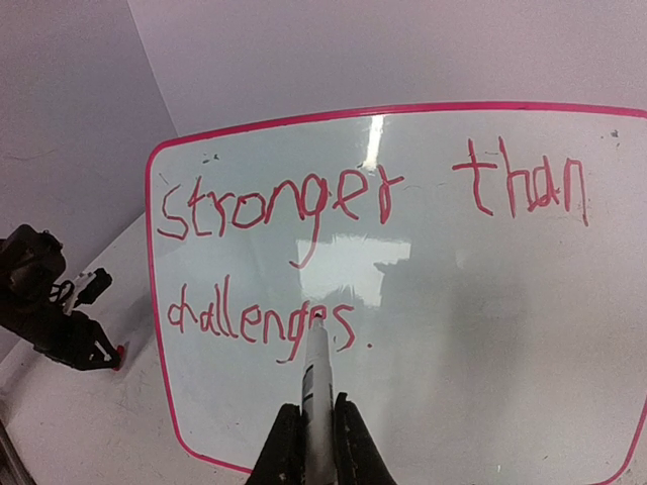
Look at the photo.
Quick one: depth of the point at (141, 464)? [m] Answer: approximately 0.311 m
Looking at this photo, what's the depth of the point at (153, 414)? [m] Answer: approximately 0.363 m
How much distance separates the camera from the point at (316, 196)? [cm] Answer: approximately 23.2 cm
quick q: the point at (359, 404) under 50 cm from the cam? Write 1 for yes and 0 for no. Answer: 1
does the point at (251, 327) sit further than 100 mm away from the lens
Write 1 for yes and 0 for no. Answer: 1
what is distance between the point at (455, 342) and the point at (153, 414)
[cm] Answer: approximately 36.1 cm
